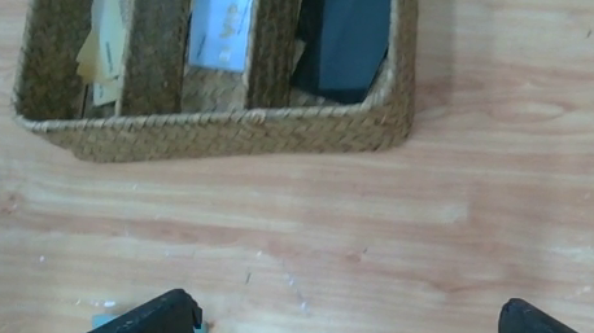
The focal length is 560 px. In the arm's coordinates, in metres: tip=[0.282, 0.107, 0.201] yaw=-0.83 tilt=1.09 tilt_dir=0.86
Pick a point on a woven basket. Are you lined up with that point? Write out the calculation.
Woven basket: pixel (228, 121)
Where the gripper would land if it went straight down: (433, 330)
Gap right in the picture ~ -0.105 m
Gap up in the picture ~ 0.116 m
Picture right, in the arm's axes = (cos(yaw), sin(yaw)) = (cos(-0.83), sin(-0.83)) = (0.675, -0.738)
Picture up, in the arm's axes = (-sin(yaw), cos(yaw)) = (0.738, 0.675)
Move = gap right * picture right + gap up * picture up = -0.105 * (0.675, -0.738) + 0.116 * (0.738, 0.675) = (0.015, 0.156) m
Target = tip + move = (0.282, 0.107) + (0.015, 0.156) = (0.297, 0.263) m
Length of the move = sqrt(0.015**2 + 0.156**2) = 0.157 m
Lined up (within 0.02 m)? 0.157 >= 0.02, so no
